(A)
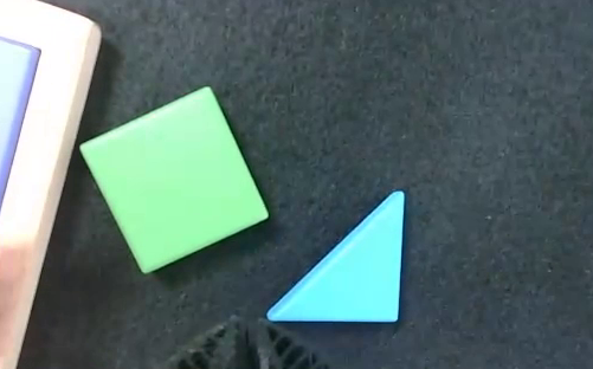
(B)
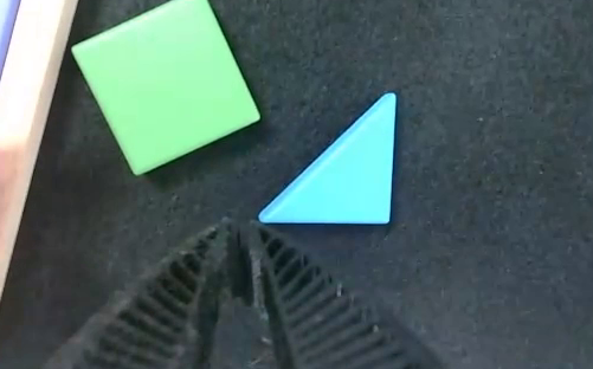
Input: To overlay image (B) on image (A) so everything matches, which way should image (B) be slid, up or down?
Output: Down
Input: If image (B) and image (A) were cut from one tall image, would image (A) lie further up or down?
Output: Up
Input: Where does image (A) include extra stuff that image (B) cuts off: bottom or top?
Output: Top
